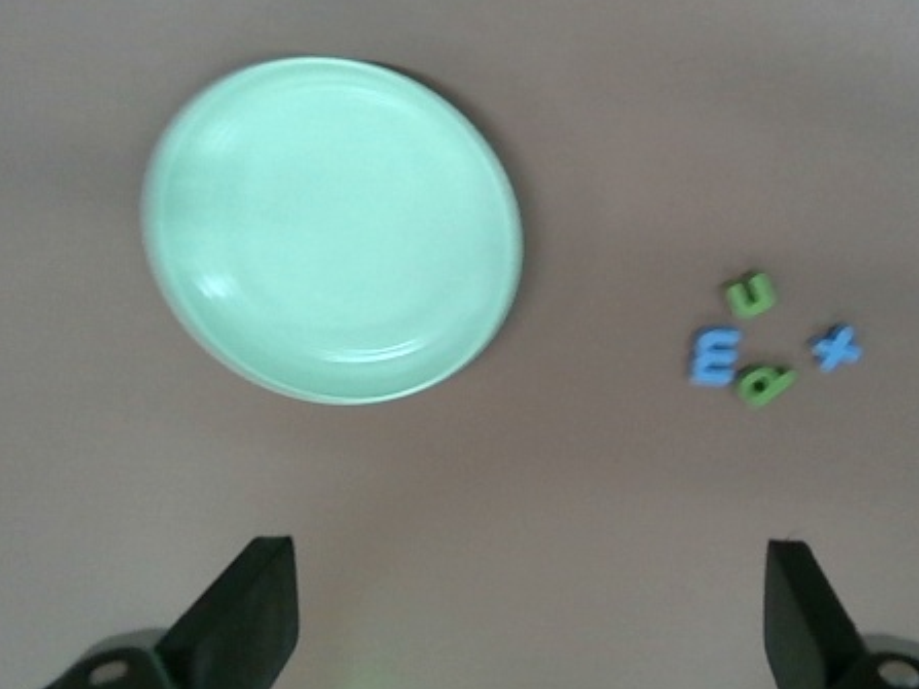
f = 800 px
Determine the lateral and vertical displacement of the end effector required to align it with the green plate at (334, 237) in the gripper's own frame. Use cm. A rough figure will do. Left: 13 centimeters / up: 6 centimeters.
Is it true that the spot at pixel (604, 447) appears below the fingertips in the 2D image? No.
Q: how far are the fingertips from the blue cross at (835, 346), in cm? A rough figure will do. 37 centimeters.
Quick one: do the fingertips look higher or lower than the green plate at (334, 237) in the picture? Lower.
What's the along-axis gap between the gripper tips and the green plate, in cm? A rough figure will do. 30 centimeters.
